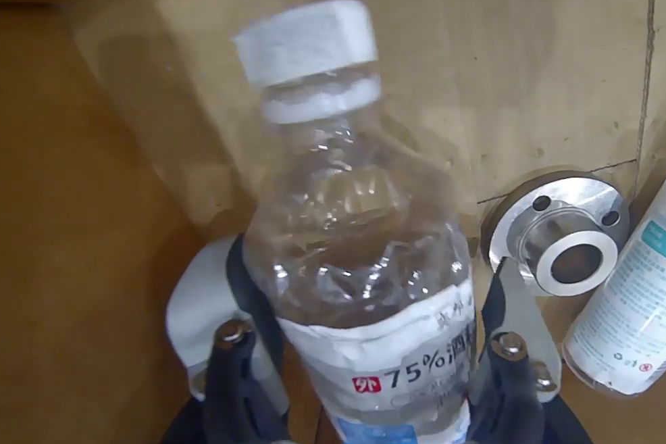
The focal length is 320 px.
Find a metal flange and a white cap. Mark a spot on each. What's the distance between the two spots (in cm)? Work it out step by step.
Metal flange: pixel (562, 225), depth: about 11.7 cm
White cap: pixel (325, 36), depth: about 6.7 cm
Offset across the image: about 8.6 cm
Depth offset = 11.7 - 6.7 = 5.0 cm
Straight-line distance = sqrt(offset across the image^2 + depth offset^2) = sqrt(8.6^2 + 5.0^2) = 9.9 cm
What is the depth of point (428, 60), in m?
0.100
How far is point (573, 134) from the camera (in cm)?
11.1
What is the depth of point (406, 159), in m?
0.085
